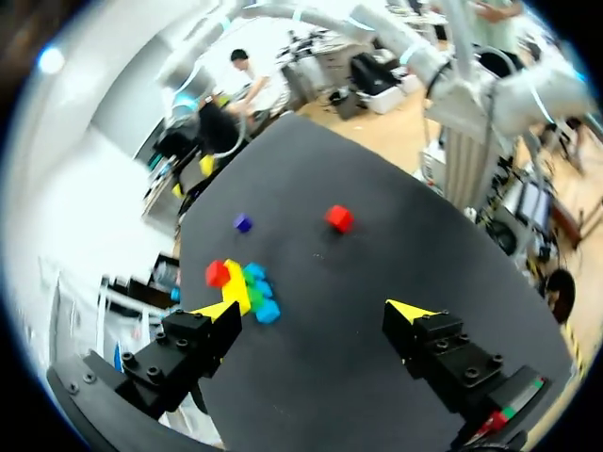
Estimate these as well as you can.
What's the additional depth of pixel (203,299) compared with pixel (268,357)? Answer in centimetres. -> Just about 16 centimetres.
What's the additional depth of pixel (382,88) compared with pixel (324,298)? Answer in centimetres. -> Just about 110 centimetres.
What's the additional depth of pixel (356,176) compared with pixel (348,251)? Answer in centimetres. -> Just about 6 centimetres.
Let me know the depth of pixel (328,265). Answer in centimetres. -> Around 33 centimetres.
Could you work out the distance between pixel (268,357) and pixel (348,251)? Answer in centimetres. -> About 24 centimetres.
